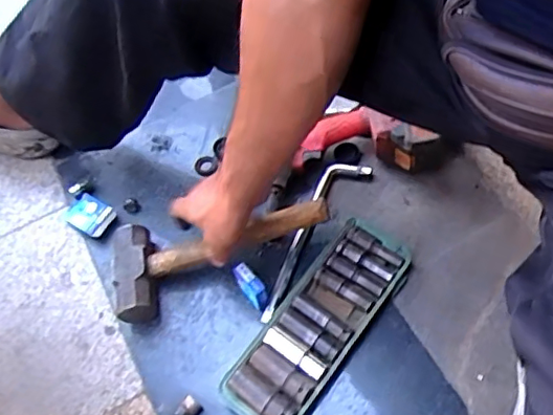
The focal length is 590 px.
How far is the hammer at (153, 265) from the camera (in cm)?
73.2
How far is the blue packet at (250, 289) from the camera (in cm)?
71.2
